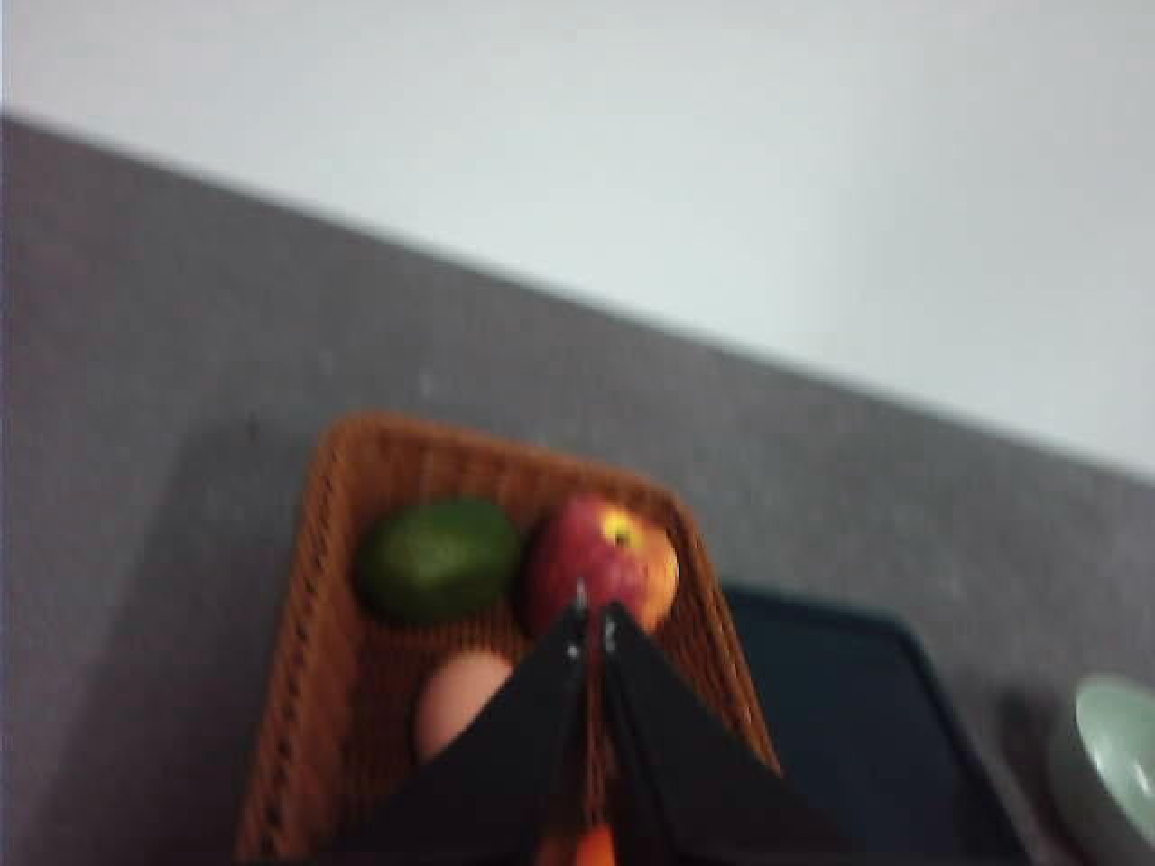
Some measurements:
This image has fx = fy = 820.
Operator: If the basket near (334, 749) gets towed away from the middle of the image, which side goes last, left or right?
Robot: right
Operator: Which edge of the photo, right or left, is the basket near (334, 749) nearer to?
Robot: left
